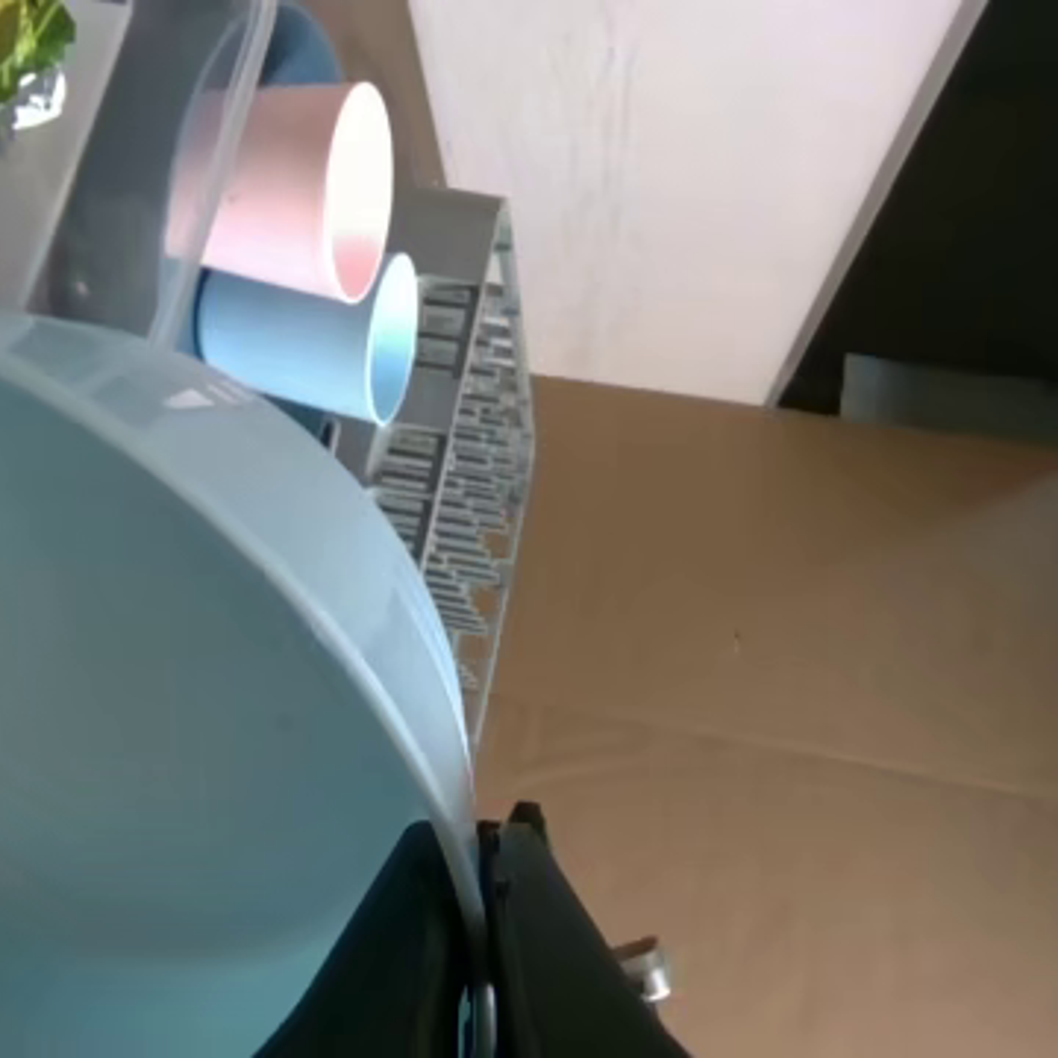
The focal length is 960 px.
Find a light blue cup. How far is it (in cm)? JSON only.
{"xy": [318, 351], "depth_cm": 40.1}
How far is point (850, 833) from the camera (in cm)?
106.6
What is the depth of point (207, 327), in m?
0.416
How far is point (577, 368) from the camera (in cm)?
118.8
